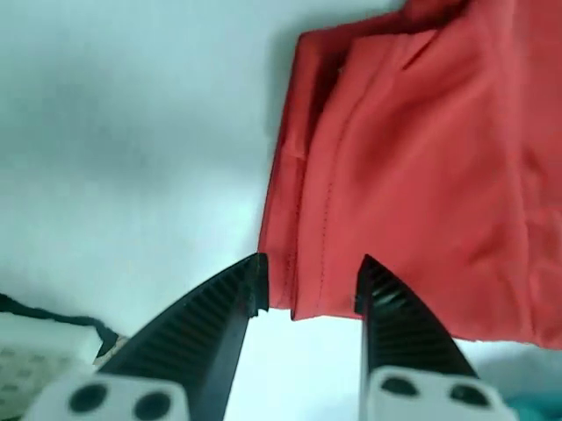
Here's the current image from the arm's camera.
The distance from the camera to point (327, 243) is 6.1 in.
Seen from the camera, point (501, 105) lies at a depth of 5.6 in.
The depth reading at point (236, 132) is 5.5 in.
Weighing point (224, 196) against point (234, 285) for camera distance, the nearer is point (234, 285).
